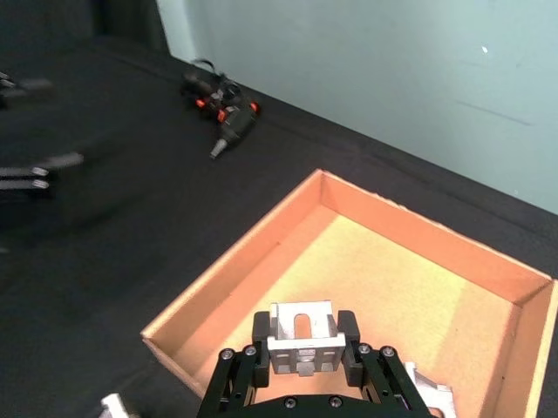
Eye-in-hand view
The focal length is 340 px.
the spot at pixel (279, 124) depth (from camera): 44 cm
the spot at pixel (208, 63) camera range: 47 cm
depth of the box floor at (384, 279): 28 cm
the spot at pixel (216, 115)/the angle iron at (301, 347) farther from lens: the spot at pixel (216, 115)
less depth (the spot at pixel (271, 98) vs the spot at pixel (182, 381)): the spot at pixel (182, 381)
